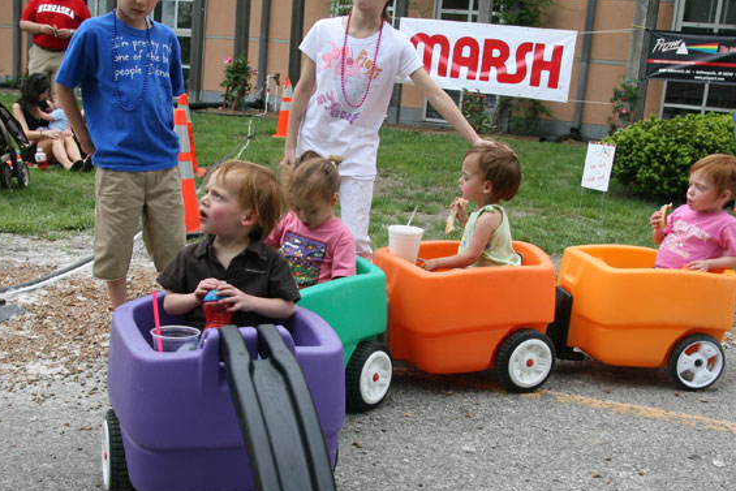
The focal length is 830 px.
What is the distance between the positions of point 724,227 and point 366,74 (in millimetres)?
1885

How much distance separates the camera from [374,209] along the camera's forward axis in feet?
25.7

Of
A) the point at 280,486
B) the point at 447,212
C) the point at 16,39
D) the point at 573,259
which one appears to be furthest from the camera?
the point at 16,39

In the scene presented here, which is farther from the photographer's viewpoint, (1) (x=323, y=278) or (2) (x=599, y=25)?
(2) (x=599, y=25)

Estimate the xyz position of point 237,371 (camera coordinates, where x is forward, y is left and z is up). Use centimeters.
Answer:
(206, 32, -31)

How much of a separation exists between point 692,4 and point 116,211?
14082mm

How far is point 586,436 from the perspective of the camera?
11.1 ft

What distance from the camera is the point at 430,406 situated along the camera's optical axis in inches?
143

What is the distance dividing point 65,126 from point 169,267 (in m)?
7.31

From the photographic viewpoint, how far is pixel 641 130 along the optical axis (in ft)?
30.5

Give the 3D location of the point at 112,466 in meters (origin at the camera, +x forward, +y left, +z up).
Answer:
(2.52, 0.78, -0.68)

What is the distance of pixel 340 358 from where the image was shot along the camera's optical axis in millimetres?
2441

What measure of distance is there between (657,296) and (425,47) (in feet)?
24.0

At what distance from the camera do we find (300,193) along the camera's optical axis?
11.3 feet

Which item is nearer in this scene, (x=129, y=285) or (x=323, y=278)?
(x=323, y=278)

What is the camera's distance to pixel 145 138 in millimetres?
3722

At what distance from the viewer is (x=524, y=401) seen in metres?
3.74

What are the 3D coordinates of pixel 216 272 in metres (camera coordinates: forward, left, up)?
(2.82, 0.51, -0.09)

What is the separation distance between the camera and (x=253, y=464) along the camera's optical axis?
184 cm

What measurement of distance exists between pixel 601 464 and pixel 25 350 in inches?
104

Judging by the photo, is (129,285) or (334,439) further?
(129,285)

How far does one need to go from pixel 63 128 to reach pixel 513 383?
7154mm

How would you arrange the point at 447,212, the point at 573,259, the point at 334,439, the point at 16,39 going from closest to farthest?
the point at 334,439 < the point at 573,259 < the point at 447,212 < the point at 16,39
